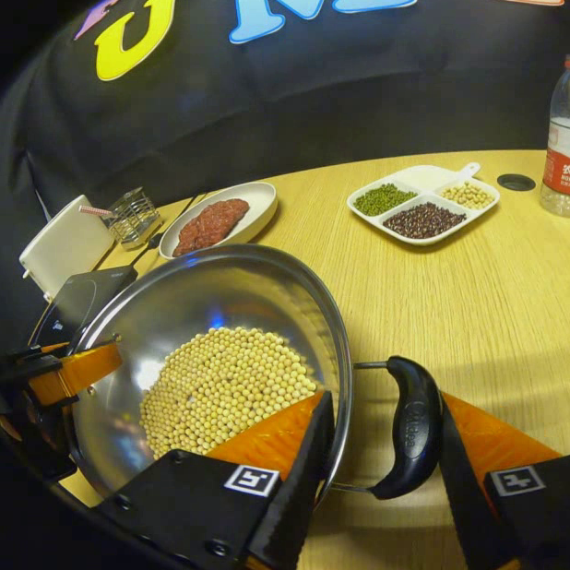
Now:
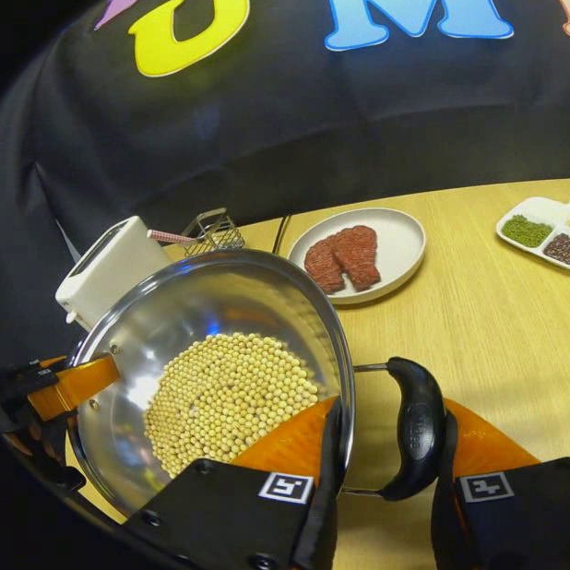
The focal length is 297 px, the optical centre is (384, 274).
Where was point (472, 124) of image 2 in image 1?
[368, 95]
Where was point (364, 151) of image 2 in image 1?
[265, 131]
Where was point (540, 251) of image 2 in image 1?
[381, 220]
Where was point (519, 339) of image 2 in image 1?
hidden
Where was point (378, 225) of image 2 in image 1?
[253, 198]
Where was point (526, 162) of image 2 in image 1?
[435, 133]
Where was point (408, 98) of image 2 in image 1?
[301, 76]
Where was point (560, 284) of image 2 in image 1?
[388, 258]
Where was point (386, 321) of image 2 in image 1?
hidden
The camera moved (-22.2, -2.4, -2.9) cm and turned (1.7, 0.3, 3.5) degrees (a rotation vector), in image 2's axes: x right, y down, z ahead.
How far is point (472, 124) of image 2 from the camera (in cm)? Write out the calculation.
In image 1: (368, 95)
Lens distortion: too large to triangulate
Estimated depth: about 48.6 cm
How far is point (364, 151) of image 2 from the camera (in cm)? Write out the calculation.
In image 1: (265, 131)
Lens distortion: too large to triangulate
Estimated depth: about 53.6 cm
